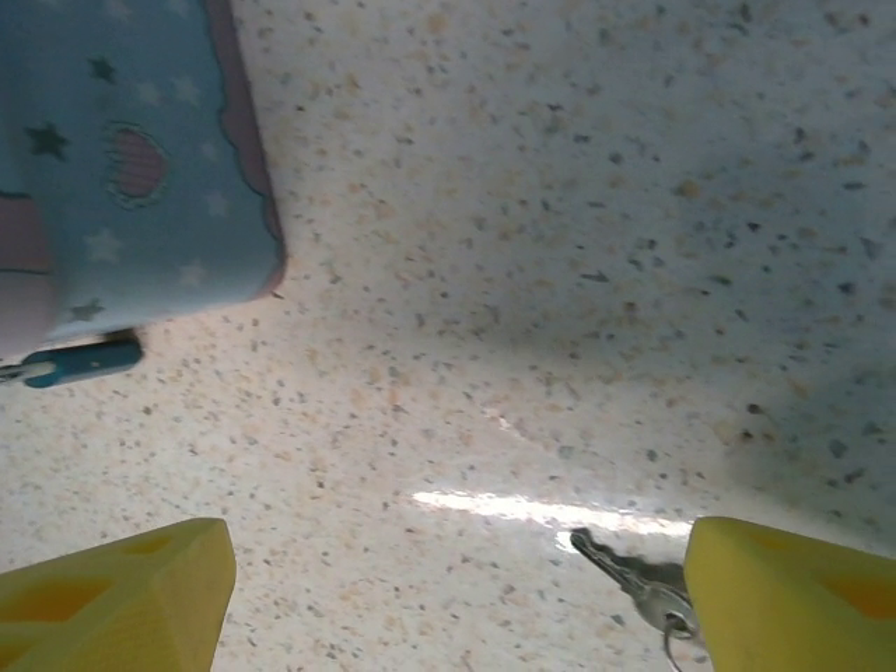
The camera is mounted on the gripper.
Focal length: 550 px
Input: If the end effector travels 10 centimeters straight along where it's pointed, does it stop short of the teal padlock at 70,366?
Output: nope
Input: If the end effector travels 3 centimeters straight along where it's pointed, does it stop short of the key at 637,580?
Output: nope
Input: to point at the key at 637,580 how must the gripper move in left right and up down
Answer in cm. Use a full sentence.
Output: Pointing the fingers straight at the key at 637,580 calls for a shift of 3.9 centimeters right and 2.6 centimeters down.
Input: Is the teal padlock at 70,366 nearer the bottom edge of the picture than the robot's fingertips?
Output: Nope.
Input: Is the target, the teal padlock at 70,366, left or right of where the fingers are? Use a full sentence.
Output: In this image, the teal padlock at 70,366 sits on the gripper's left.
